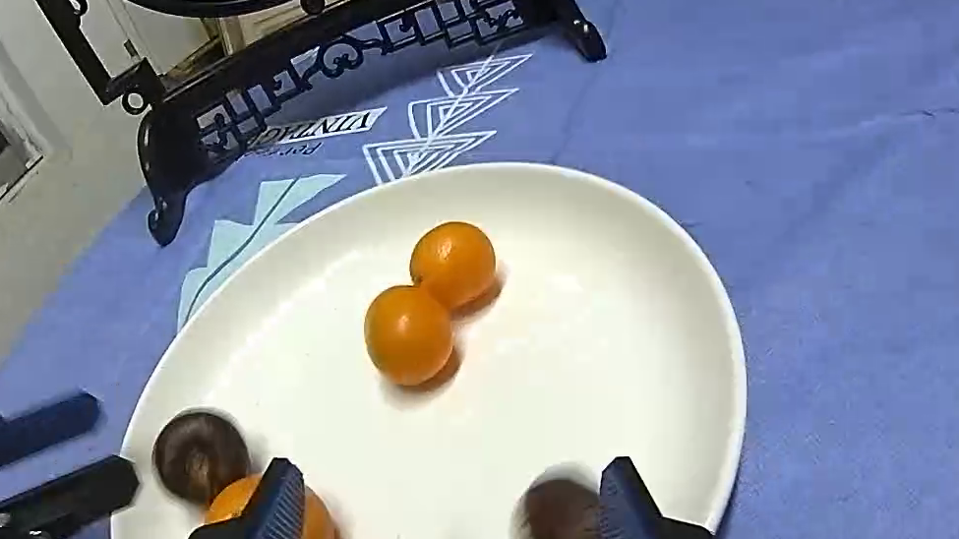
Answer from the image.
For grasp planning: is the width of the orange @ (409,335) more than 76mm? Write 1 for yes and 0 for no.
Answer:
0
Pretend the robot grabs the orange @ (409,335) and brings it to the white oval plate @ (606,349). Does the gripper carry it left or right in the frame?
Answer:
right
